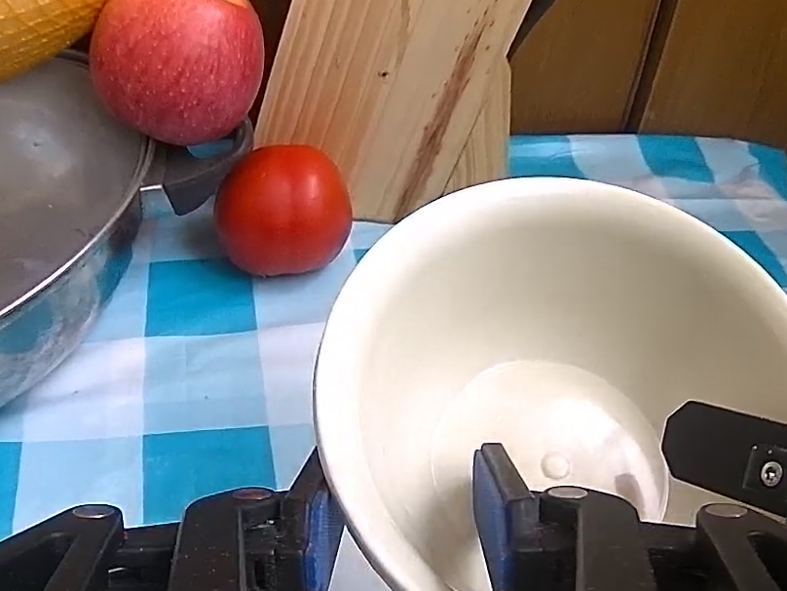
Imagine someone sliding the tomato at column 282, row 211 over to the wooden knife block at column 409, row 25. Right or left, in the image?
Right.
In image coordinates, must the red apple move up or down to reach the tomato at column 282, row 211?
Down.
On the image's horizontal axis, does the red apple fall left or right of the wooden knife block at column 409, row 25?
Left.
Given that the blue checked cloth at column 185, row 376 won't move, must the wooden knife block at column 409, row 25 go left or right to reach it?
Left.
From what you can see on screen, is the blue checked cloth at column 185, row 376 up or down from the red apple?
Down.
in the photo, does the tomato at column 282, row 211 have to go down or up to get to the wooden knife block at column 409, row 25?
Up.
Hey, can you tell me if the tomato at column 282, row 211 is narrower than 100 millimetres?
Yes.
